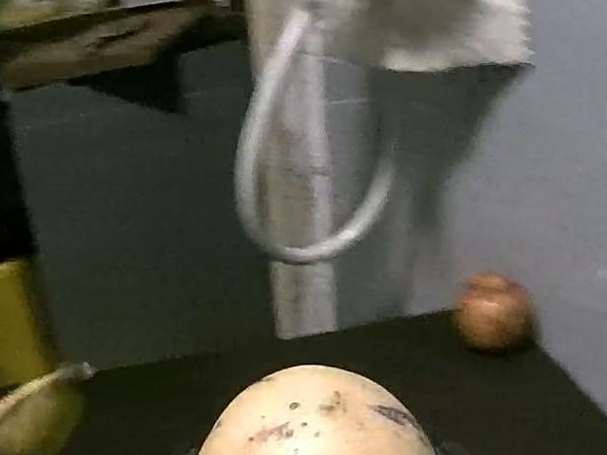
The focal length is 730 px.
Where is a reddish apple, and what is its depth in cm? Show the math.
Location: (491, 311)
Edge pixels: (452, 314), (534, 314)
Size in pixels = 534 - 452 = 82 px
Real size ≈ 6.8 cm
Distance = focal length * real size / size in pixels = 730 * 6.8 / 82 = 60.5 cm
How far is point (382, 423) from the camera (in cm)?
12.6
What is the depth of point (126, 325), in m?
1.325
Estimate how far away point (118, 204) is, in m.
1.212
